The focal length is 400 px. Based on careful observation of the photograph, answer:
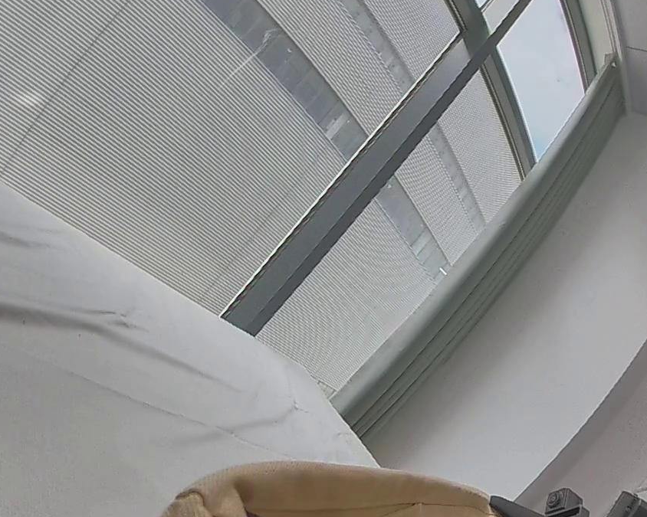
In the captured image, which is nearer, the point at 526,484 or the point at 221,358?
the point at 221,358

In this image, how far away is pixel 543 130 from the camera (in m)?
2.160

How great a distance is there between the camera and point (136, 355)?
0.609 metres

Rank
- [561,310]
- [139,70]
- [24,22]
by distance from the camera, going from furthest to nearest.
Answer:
1. [561,310]
2. [139,70]
3. [24,22]

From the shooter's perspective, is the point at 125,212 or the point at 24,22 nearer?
the point at 24,22

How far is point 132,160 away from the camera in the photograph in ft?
3.655

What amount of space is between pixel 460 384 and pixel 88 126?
2.035 metres

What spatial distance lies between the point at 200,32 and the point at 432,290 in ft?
4.979

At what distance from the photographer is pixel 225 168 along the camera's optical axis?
1.316 meters

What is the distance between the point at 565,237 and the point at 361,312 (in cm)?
132.1

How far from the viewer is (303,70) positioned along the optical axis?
1354mm

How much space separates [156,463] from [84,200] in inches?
36.95

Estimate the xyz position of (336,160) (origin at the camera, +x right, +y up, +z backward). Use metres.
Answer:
(0.059, 0.385, -1.583)

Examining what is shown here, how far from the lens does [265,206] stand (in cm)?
147.0

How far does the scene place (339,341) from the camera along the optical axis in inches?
71.57

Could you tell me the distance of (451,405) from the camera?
2008mm

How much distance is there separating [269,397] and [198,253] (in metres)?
0.623

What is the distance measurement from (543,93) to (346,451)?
203.8cm

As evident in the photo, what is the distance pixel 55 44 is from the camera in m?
0.869

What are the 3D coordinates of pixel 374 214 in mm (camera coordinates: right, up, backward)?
(208, 180, -1650)

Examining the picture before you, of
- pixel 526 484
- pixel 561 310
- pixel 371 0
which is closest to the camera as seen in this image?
pixel 371 0

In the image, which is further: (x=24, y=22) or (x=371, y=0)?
(x=371, y=0)

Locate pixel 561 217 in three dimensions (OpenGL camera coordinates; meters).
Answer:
(1.397, 0.258, -2.254)
